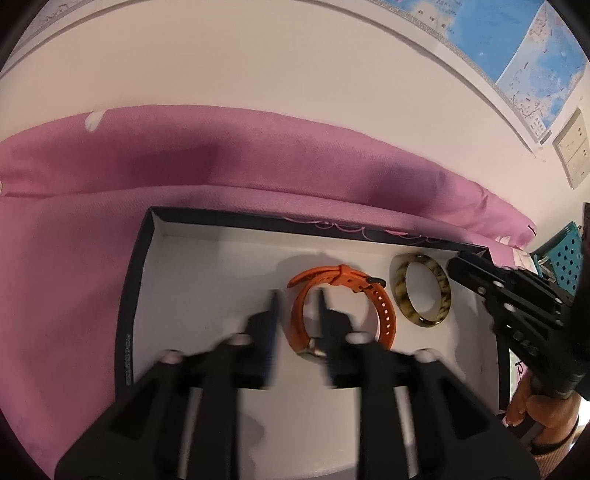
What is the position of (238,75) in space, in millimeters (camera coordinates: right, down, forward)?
(-42, -116, 127)

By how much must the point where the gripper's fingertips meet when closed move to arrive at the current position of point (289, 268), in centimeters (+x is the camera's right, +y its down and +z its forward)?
(-0.5, -1.6, 1.1)

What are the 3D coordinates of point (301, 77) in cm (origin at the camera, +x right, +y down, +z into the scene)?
(0.3, -11.5, 13.3)

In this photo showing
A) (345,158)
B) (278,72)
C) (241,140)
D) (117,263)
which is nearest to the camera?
(117,263)

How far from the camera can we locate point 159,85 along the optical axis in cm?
12.0

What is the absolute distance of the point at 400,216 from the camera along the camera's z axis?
166 millimetres

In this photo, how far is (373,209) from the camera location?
16.6 centimetres

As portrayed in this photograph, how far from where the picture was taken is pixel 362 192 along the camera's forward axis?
0.201m

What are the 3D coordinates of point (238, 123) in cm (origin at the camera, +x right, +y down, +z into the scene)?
(-4.3, -8.4, 14.8)

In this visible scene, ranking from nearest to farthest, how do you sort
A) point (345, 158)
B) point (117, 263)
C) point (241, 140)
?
1. point (117, 263)
2. point (241, 140)
3. point (345, 158)

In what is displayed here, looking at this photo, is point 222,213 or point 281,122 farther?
point 281,122

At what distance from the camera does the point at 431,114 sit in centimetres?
15.2

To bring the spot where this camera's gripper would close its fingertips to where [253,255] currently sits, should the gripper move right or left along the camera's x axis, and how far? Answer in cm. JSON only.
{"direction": "left", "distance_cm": 2.7}

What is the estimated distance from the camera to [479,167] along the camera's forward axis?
0.654 feet

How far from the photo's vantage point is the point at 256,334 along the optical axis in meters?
0.084

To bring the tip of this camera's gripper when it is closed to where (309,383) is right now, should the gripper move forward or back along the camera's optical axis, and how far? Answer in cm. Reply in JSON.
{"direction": "back", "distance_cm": 1.9}

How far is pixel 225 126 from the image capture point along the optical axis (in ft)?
0.483

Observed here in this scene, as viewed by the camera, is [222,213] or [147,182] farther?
[147,182]

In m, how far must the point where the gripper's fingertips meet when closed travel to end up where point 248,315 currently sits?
0.030

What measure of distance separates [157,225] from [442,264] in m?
0.228

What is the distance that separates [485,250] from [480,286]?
9.1 centimetres

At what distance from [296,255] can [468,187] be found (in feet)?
0.747

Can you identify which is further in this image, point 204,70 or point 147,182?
point 147,182

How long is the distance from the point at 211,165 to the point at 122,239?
9.0 centimetres

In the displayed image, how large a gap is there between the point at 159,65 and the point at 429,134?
0.778 feet

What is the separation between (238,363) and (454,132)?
248mm

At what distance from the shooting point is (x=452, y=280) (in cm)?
17.9
